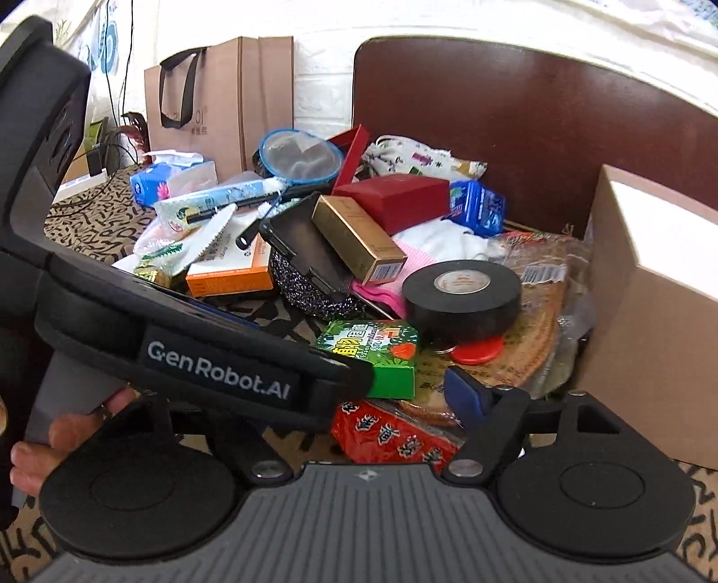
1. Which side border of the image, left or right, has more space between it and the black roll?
left
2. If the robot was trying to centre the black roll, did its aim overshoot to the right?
no
